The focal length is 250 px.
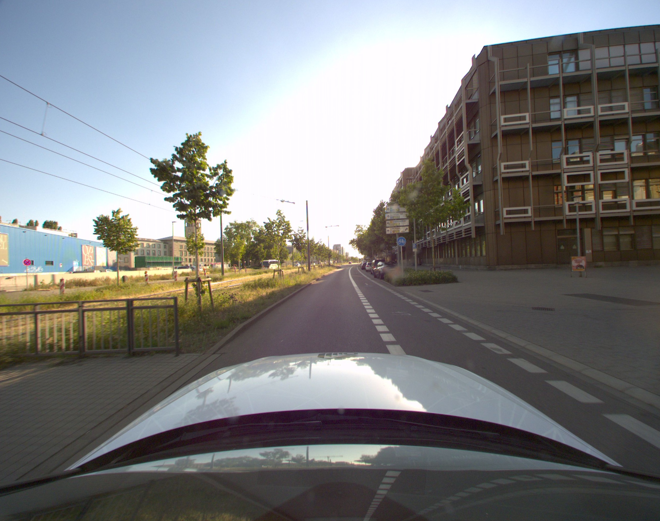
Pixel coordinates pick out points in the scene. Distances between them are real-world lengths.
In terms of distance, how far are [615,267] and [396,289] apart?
21.6m

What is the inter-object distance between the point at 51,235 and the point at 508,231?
67786mm

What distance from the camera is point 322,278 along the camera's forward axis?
24.1 m

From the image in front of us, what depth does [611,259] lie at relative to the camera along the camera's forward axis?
71.2 feet

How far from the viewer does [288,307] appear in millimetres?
8206

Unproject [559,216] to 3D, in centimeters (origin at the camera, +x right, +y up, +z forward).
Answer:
(1935, 365, 2127)

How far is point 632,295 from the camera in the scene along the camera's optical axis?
8359 millimetres

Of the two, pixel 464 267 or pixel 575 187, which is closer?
pixel 575 187

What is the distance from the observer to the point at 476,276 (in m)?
18.6

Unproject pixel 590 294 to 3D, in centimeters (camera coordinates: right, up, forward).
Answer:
(931, -126, 899)

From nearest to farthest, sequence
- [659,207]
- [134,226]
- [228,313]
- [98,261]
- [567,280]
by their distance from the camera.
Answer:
[228,313], [567,280], [134,226], [659,207], [98,261]

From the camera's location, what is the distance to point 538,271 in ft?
63.7

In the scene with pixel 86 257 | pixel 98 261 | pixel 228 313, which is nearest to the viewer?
pixel 228 313

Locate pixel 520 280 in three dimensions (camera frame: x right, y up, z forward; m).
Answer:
(10.83, -1.25, 14.35)

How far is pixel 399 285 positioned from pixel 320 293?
6.26 meters

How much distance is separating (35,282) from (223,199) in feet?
117

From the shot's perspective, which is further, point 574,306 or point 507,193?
point 507,193

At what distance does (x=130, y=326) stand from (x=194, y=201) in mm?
3923

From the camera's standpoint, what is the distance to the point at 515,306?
755cm

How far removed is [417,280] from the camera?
52.3 ft

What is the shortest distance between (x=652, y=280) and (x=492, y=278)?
21.6 feet

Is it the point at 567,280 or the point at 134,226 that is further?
the point at 134,226

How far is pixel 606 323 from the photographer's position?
5.30 m
